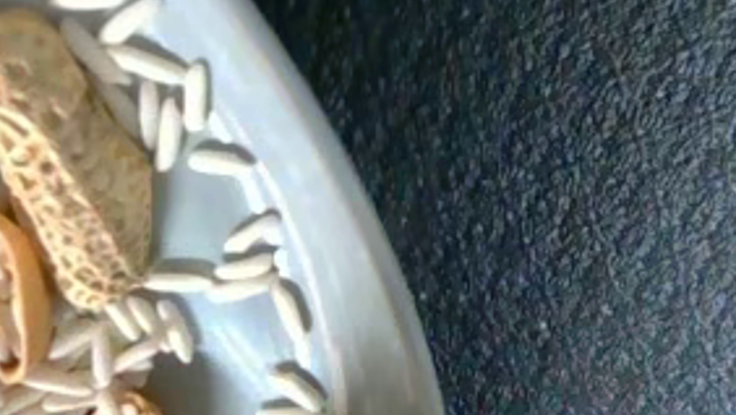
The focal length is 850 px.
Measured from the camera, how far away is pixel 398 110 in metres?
0.076

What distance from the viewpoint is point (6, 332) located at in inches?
3.02

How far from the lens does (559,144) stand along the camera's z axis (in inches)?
3.02

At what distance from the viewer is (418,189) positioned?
8.0cm

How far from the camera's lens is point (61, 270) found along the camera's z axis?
0.075 m

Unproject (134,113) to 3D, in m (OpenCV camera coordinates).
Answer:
(-0.020, -0.008, 0.073)

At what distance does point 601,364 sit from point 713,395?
0.044 ft

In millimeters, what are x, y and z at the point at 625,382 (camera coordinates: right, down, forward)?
(28, 19, 90)

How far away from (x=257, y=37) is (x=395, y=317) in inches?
1.04

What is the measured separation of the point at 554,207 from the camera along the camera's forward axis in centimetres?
8.0

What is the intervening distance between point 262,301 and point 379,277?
0.013m

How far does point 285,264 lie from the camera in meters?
0.079

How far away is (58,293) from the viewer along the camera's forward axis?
3.06 inches

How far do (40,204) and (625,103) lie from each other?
0.167ft

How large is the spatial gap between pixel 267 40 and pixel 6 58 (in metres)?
0.020

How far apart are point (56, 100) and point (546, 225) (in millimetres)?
45

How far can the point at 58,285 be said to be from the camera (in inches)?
3.04

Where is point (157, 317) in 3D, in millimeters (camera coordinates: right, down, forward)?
(-20, 10, 80)
